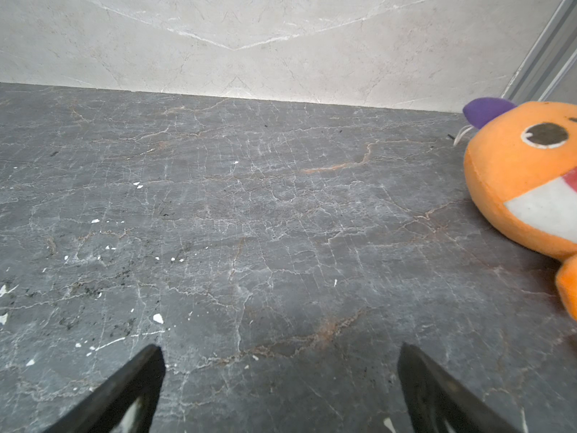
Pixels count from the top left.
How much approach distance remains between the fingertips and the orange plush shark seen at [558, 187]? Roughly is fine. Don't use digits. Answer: Four inches.
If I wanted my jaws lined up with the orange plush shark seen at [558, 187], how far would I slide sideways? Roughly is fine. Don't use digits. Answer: Seven inches to the right.
